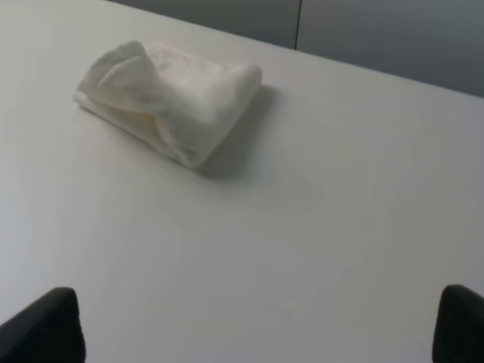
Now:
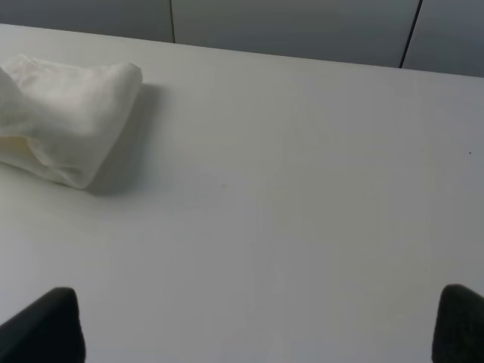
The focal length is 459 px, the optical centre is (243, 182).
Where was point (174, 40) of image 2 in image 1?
[295, 47]
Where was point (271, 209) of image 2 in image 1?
[363, 222]
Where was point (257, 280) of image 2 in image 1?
[337, 287]
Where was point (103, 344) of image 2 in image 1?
[188, 309]
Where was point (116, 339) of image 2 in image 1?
[200, 308]
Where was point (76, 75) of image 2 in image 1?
[204, 67]
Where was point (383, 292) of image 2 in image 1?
hidden
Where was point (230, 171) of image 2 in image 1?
[328, 178]
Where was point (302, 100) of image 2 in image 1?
[413, 122]
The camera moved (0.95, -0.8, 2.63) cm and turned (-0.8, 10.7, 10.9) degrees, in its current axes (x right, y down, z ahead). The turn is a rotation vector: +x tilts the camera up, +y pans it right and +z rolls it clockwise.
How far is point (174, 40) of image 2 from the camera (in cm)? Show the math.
Match in image 1: (295, 47)
Lens distortion: small
Without the rotation = (295, 47) rotated by (0.8, -10.7, -10.9) degrees = (182, 41)
Shift in x = 182 - 174 = 8 px, too small to triangulate
Depth ≈ 72.5 cm
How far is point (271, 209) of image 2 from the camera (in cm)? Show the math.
Match in image 1: (363, 222)
Lens distortion: small
Without the rotation = (363, 222) rotated by (0.8, -10.7, -10.9) degrees = (280, 200)
Shift in x = 280 - 271 = 9 px, too small to triangulate
Depth ≈ 45.9 cm
